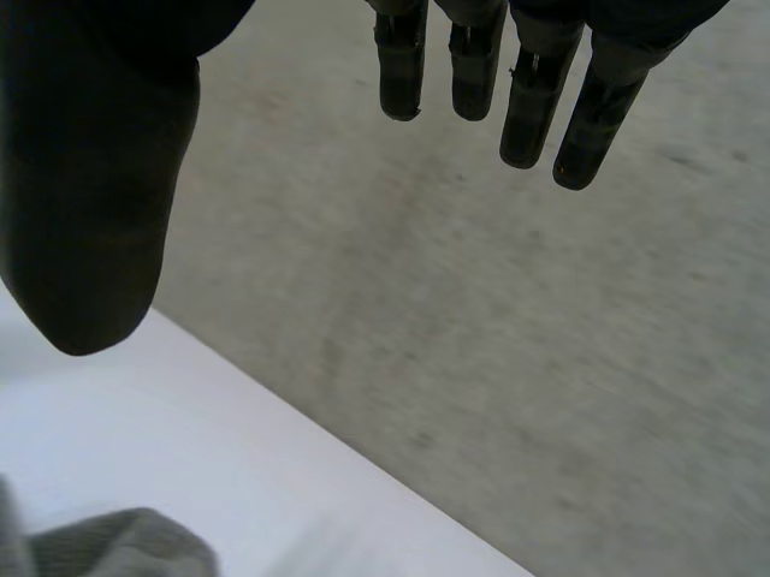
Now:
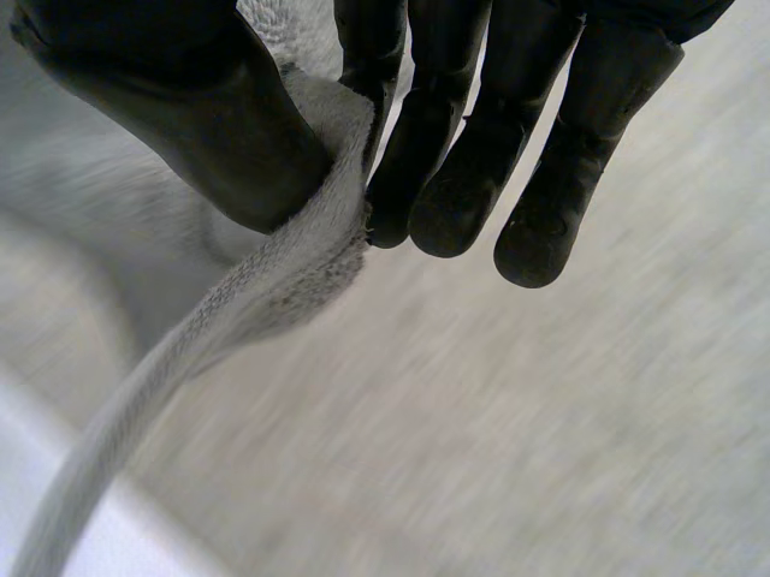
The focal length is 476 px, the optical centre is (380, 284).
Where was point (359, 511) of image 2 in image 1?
[502, 403]
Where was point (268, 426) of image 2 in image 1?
[417, 338]
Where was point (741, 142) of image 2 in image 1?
out of view
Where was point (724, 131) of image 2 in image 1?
out of view
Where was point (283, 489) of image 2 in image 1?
[435, 389]
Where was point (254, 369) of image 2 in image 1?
[398, 292]
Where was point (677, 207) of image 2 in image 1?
out of view
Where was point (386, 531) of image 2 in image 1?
[528, 418]
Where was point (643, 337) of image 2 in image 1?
out of view
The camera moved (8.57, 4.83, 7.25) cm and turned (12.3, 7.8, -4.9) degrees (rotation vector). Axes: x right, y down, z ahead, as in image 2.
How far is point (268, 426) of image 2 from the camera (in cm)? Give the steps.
Same point in image 1: (417, 338)
Lens distortion: small
Corrected for the turn = (417, 338) rotated by (-12.3, -7.8, 4.9) degrees = (343, 446)
Parallax in x = 343 - 268 = 75 px
Pixels from centre = 343 - 380 = -37 px
Depth = (focal length * move right - pixels from centre * move ahead) / parallax = (476 * 8.57 - (-37) * 7.25) / 75 = (4079.32 - (-268.25)) / 75 = 4347.57 / 75 = 58.0 cm
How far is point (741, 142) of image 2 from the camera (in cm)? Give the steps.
Same point in image 1: out of view, so can't triangulate
Estimated depth ~ 57.2 cm
